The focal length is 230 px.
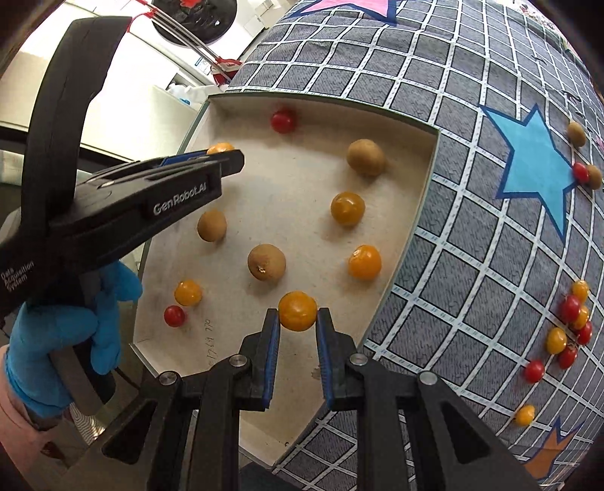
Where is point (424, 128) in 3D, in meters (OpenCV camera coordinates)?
(0.081, -0.081, 0.114)

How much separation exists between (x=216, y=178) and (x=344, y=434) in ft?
0.689

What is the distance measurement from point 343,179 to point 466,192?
9.4 cm

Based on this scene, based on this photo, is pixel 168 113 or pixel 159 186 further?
pixel 168 113

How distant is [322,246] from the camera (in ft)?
0.544

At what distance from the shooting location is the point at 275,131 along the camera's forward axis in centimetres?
17.7

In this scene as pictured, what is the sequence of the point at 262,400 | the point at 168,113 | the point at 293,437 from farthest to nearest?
the point at 168,113
the point at 293,437
the point at 262,400

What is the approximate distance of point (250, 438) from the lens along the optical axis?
0.548 feet

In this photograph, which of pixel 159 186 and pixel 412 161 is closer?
pixel 159 186

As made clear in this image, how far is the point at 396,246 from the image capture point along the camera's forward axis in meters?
0.147

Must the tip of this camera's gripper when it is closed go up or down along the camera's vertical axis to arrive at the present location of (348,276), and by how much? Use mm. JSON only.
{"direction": "up", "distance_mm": 23}

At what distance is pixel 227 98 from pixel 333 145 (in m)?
0.113

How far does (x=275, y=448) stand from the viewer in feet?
0.538

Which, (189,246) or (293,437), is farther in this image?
(189,246)

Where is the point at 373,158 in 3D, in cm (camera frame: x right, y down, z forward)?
(5.0, -6.4, 13.5)

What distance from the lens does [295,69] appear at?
186 mm

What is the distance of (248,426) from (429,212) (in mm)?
245

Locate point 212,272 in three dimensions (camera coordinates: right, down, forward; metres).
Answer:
(-0.076, 0.013, 0.201)

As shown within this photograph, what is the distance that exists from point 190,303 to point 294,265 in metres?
0.102

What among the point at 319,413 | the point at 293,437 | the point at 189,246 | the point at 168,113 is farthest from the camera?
the point at 168,113

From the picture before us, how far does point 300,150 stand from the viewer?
17.6 centimetres

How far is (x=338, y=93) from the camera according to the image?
0.168m

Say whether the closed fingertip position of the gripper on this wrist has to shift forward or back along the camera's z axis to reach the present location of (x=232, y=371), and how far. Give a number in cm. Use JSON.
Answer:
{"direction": "back", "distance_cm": 6.1}

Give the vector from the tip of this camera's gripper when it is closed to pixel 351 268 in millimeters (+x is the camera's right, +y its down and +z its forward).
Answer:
(34, -30, 15)

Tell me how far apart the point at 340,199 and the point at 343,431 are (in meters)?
0.185

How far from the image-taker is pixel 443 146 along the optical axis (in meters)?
0.135

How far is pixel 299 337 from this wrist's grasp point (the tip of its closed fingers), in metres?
0.047
